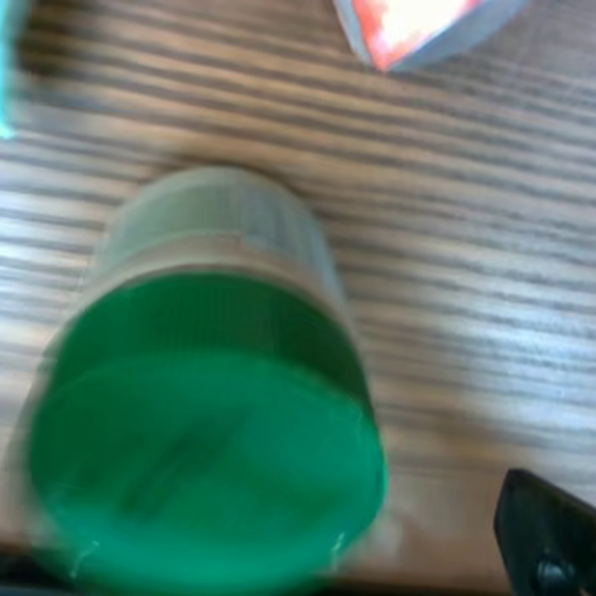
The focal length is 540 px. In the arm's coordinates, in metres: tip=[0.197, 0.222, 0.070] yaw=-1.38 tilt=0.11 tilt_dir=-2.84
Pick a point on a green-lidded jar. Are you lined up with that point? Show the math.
Green-lidded jar: pixel (207, 469)
Going straight down, the gripper lands at: (237, 493)
Gap right in the image: about -0.005 m
Gap up in the image: about 0.013 m
Image right, in the arm's axes = (cos(yaw), sin(yaw)) = (cos(-1.38), sin(-1.38)) = (0.190, -0.982)
Image up, in the arm's axes = (-sin(yaw), cos(yaw)) = (0.982, 0.190)
Move = gap right * image right + gap up * image up = -0.005 * (0.190, -0.982) + 0.013 * (0.982, 0.190) = (0.012, 0.007) m
New position = tip + move = (0.197, 0.222) + (0.012, 0.007) = (0.209, 0.229) m
Distance to move = sqrt(0.012^2 + 0.007^2) = 0.014 m
Lined up (within 0.02 m)? 0.014 < 0.02, so yes
